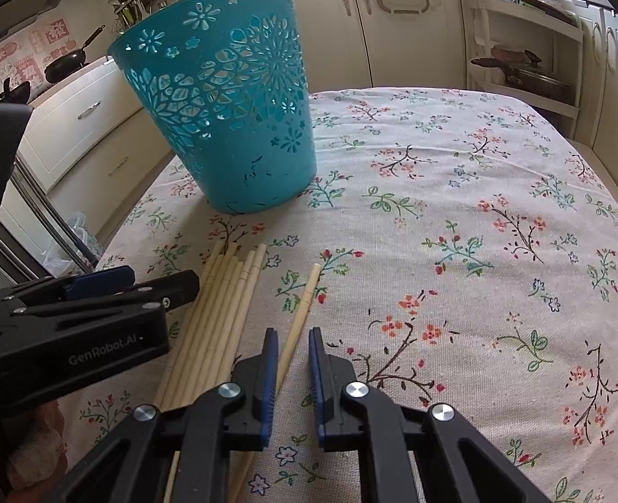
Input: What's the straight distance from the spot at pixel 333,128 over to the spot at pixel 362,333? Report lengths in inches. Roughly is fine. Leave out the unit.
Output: 9
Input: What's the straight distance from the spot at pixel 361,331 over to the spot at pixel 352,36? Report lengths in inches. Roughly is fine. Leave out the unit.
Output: 42
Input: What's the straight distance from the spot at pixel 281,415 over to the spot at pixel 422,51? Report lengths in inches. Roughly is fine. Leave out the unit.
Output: 43
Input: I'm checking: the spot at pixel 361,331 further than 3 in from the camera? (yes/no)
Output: yes
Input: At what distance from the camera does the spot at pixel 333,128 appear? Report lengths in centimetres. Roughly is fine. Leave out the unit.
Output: 27
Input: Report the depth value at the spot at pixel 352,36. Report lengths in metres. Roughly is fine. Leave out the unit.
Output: 0.77
